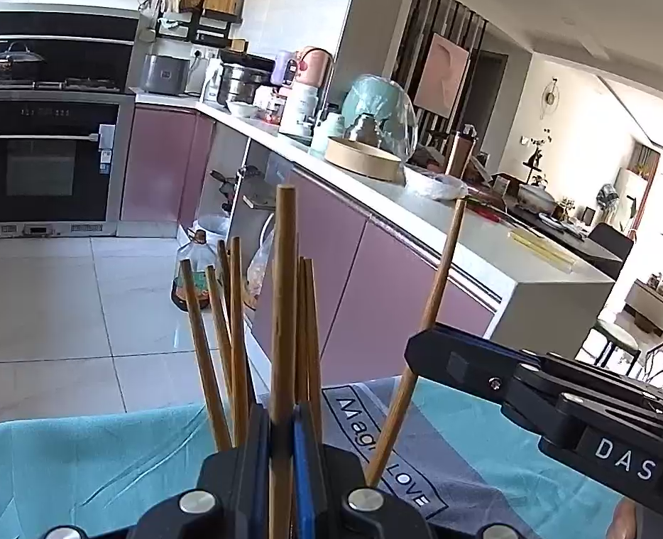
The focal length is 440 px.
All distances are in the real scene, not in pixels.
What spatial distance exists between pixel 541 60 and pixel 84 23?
4273 mm

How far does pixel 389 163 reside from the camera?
3.946 feet

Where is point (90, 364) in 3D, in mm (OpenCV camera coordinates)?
(-821, 320, 1305)

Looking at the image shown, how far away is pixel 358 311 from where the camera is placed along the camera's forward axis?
109.0 cm

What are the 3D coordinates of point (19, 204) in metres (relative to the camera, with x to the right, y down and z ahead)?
(-1.617, -0.378, 1.849)

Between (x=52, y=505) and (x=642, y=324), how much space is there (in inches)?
194.39

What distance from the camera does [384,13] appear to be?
1687 millimetres

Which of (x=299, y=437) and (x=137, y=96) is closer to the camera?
(x=299, y=437)

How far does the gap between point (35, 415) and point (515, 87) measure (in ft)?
15.837

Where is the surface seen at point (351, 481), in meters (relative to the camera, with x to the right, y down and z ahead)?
(0.005, 0.045, 0.085)

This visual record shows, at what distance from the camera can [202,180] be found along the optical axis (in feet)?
7.157

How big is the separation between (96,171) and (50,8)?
1073mm

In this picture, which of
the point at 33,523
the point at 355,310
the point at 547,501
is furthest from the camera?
the point at 355,310

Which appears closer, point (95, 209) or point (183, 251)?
point (183, 251)

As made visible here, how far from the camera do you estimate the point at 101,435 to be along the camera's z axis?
304 mm

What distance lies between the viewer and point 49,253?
1831mm

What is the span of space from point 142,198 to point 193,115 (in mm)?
541

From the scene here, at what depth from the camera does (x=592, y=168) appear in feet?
16.066

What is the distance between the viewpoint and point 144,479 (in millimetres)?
288

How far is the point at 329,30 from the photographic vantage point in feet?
5.551

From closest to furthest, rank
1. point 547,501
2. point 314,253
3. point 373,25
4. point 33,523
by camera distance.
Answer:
point 33,523 < point 547,501 < point 314,253 < point 373,25

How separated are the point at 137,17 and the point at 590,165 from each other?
17.304ft

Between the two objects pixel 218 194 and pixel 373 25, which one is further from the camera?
pixel 218 194
